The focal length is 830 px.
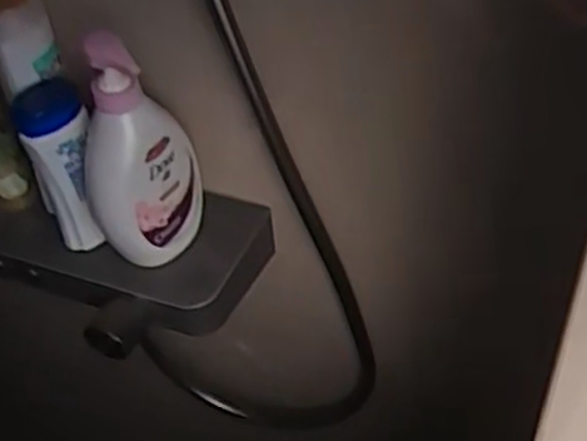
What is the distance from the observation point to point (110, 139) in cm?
67.3

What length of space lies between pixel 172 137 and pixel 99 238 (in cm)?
12.6

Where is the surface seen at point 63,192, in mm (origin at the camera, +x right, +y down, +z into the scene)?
(-195, -23, 730)

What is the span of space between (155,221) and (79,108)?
0.11m

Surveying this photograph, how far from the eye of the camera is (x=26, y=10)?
684 millimetres

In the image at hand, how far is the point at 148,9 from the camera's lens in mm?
684

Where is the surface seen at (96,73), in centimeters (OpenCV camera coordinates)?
(-14.8, -11.1, 65.3)

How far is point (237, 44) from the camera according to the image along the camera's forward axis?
0.64 m

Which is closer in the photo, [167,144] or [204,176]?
[167,144]

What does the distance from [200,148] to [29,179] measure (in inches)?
6.82

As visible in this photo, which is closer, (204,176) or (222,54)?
(222,54)

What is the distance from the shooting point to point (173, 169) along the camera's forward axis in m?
0.72

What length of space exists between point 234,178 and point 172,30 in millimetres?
156

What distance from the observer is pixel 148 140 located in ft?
2.22

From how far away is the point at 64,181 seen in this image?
71.9 cm

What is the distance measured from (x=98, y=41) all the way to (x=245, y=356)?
51.4cm

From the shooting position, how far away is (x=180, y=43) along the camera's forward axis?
683mm

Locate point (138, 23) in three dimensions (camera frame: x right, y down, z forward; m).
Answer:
(-0.126, -0.161, 0.703)

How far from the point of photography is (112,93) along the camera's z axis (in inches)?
25.82

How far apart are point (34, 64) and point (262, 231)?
0.25 metres
